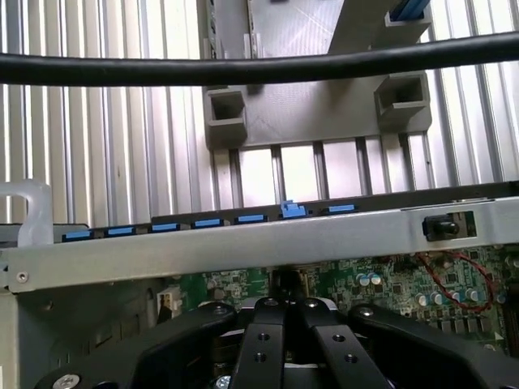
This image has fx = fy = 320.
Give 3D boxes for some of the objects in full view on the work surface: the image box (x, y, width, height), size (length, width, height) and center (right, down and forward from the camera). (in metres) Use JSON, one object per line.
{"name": "gray plastic bracket", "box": [205, 88, 42, 61], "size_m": [0.039, 0.036, 0.045], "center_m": [-0.030, -0.064, 0.282]}
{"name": "gray plastic bracket", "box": [374, 72, 56, 60], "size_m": [0.036, 0.034, 0.044], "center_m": [0.120, -0.078, 0.277]}

